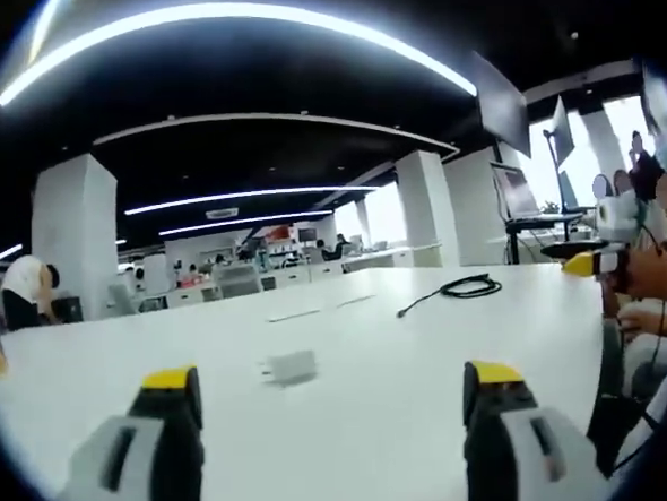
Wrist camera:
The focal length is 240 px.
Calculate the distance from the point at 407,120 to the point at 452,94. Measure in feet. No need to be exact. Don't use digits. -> three feet
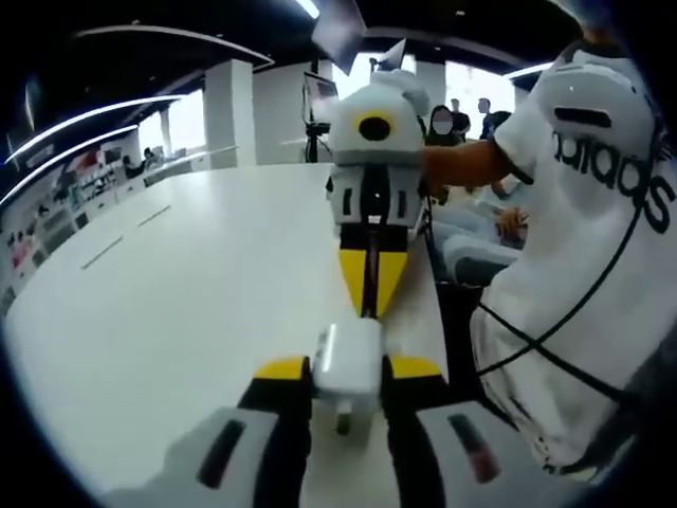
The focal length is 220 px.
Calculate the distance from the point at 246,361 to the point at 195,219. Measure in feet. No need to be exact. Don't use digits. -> one foot
